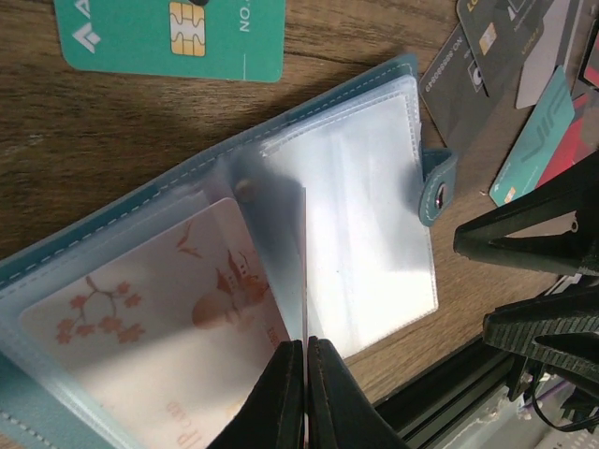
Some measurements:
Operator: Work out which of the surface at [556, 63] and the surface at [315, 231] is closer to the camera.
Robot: surface at [315, 231]
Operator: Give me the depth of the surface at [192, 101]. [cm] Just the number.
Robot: 9.4
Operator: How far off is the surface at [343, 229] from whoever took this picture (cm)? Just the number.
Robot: 12.2
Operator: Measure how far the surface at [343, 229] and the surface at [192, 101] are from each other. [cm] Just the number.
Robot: 6.0
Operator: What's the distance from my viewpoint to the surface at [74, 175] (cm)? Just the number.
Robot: 8.3
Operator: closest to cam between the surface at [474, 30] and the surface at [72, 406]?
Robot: surface at [72, 406]
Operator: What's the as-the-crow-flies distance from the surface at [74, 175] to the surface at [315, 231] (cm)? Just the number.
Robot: 6.7
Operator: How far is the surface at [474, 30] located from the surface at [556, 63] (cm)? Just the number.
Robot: 9.2
